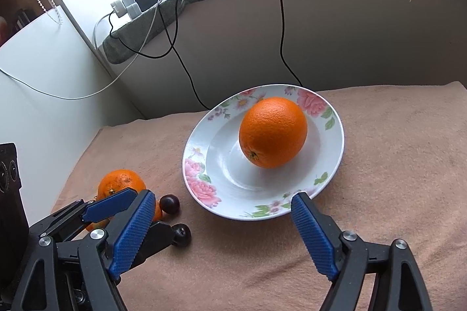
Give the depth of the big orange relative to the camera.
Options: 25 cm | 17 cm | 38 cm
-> 17 cm
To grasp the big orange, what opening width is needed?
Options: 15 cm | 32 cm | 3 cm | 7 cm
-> 7 cm
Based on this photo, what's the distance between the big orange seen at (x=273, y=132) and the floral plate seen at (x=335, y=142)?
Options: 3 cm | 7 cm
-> 7 cm
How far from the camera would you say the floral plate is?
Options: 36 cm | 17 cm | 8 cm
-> 17 cm
